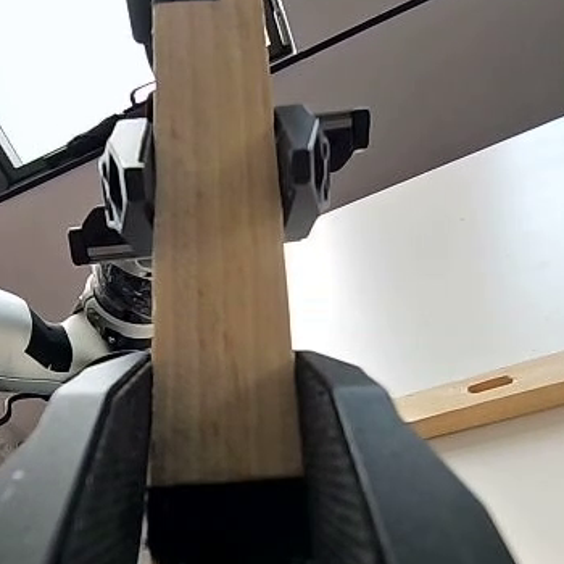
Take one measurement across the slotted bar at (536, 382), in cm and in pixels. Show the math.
True span ≈ 3.9 cm
Edge pixels: (530, 359), (543, 409)
Span in pixels = √((543 − 530)² + (409 − 359)²) = 52 px
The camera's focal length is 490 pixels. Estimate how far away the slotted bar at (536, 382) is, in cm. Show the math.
Distance = focal length × true span / span in pixels = 490 × 3.9 / 52 = 36.8 cm
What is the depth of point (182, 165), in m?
0.12
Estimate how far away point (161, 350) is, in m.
0.10
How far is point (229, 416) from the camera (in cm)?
9.8
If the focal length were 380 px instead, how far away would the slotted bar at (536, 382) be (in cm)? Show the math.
Distance = focal length × true span / span in pixels = 380 × 3.9 / 52 = 28.5 cm
